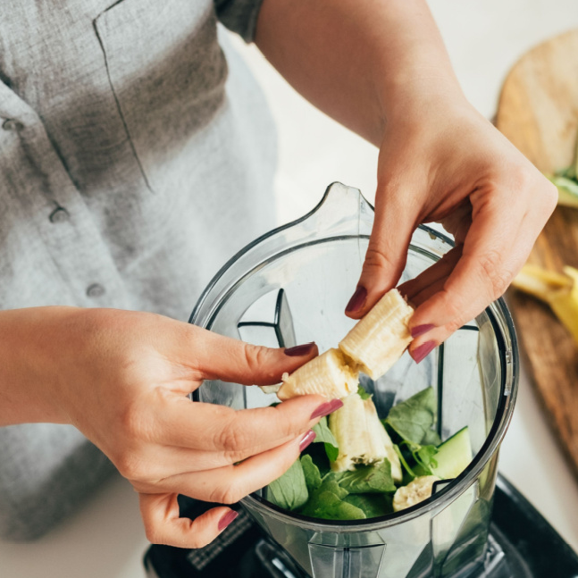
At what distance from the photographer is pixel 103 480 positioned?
1.04 m

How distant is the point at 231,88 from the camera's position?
3.68 ft

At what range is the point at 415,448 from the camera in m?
0.68

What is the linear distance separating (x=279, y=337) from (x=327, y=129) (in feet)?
5.42

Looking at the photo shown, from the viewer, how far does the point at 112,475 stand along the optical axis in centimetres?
104

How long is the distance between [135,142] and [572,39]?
2.29 ft

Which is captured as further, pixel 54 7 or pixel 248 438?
pixel 54 7

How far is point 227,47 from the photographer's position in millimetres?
1228

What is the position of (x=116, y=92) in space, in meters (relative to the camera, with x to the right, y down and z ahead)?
(-0.16, -0.18, 0.85)

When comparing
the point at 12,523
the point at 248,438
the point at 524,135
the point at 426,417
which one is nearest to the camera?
the point at 248,438

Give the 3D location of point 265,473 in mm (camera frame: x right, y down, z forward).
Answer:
(-14, 115, 549)

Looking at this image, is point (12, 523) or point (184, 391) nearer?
point (184, 391)

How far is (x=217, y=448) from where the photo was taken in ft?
1.76

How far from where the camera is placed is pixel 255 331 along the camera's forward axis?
74 cm

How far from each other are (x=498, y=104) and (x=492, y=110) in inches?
1.1

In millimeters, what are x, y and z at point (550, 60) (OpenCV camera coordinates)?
(369, -321, 1253)

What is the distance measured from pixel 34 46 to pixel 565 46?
784 millimetres

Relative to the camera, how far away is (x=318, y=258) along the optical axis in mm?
708

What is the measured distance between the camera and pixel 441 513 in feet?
2.03

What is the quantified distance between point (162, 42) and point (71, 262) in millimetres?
232

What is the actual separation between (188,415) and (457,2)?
2263mm

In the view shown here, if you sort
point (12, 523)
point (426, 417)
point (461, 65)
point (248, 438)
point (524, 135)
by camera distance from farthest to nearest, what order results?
point (461, 65) → point (524, 135) → point (12, 523) → point (426, 417) → point (248, 438)
